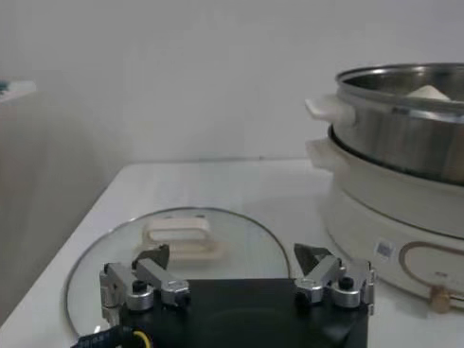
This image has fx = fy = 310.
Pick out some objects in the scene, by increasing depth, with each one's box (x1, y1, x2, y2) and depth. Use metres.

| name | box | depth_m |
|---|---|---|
| glass pot lid | [63, 208, 291, 336] | 0.392 |
| white food item | [407, 85, 451, 101] | 0.413 |

